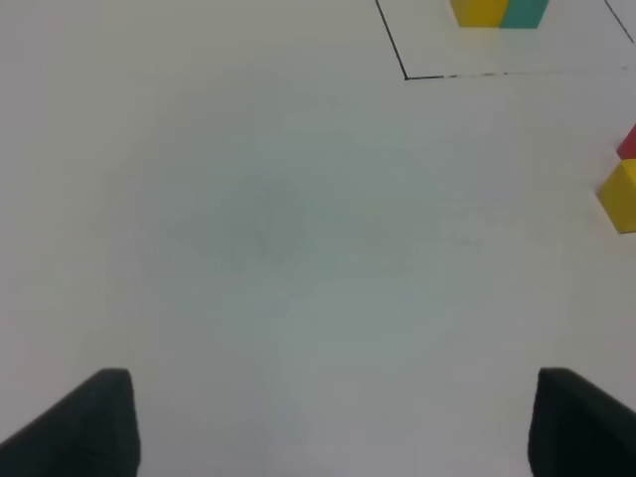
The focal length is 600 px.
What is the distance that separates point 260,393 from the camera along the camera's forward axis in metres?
0.349

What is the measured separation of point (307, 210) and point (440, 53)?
0.699ft

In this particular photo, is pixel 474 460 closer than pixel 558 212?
Yes

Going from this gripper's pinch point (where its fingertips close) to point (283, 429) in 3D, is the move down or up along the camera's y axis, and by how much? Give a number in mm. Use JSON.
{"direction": "down", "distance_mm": 75}

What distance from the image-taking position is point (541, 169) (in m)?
0.468

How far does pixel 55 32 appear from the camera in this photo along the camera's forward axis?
1.632 feet

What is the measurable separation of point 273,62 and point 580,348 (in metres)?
0.322

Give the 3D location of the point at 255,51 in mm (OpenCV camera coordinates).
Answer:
(-57, -161, 510)

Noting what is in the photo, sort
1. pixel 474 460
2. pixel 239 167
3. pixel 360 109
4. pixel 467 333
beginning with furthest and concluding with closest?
1. pixel 360 109
2. pixel 239 167
3. pixel 467 333
4. pixel 474 460

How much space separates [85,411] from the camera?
0.099m

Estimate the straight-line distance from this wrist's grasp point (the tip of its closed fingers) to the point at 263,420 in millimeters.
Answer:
231

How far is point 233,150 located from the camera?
0.448m

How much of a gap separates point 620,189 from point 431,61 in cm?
19.2

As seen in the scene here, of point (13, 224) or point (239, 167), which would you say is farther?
point (239, 167)

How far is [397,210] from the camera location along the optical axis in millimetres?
433

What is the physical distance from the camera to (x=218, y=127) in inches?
18.05

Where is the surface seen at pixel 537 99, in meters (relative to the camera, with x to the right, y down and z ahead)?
(0.180, -0.120, 0.511)

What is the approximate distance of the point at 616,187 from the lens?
0.434 m

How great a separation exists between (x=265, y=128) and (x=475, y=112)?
0.567ft

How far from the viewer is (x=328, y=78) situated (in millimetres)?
501

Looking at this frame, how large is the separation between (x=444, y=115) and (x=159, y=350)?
289mm

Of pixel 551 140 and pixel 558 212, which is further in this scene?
pixel 551 140

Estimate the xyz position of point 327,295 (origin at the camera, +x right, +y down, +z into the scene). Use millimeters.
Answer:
(3, 34, 389)

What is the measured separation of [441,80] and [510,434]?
296 mm

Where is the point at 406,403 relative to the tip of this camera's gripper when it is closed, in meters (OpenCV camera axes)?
(0.046, 0.065, 0.231)

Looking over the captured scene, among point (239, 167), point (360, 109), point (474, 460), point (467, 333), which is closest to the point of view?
point (474, 460)

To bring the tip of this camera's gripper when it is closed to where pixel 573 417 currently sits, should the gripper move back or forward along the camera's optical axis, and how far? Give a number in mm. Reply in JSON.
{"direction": "back", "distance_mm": 19}
